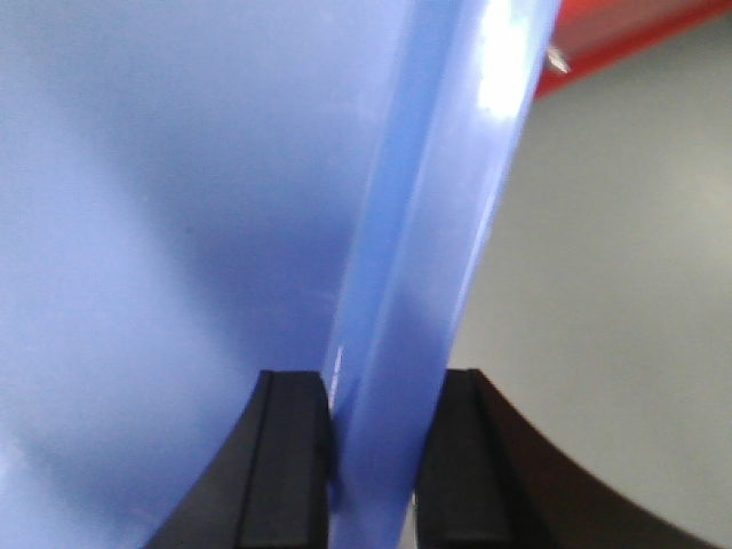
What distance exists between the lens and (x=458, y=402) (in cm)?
9.9

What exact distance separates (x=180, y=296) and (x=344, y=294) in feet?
0.142

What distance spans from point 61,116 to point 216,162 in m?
0.040

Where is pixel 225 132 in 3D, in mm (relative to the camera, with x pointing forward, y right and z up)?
(139, -35, 30)

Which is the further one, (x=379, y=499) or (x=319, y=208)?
(x=319, y=208)

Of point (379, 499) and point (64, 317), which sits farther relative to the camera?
point (64, 317)

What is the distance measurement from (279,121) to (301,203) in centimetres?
2.1

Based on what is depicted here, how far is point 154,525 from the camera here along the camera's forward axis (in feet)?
0.536

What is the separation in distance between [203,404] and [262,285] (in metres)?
0.039

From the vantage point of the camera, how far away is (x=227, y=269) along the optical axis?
14.7cm

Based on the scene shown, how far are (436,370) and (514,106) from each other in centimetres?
4.8

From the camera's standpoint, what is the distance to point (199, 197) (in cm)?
14.2

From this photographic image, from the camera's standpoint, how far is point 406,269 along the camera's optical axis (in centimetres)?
10.2

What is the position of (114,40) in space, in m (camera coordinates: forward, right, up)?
(0.136, -0.060, 0.052)

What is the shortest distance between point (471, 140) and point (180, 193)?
8.0 cm

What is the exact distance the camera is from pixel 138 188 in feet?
0.465

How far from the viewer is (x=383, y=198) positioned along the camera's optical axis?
0.443ft

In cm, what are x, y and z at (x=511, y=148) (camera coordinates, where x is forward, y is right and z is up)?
(9.6, 2.5, 1.8)

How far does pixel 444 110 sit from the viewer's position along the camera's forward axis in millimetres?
99

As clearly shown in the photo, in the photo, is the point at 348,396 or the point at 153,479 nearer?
the point at 348,396

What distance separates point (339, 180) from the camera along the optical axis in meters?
0.143
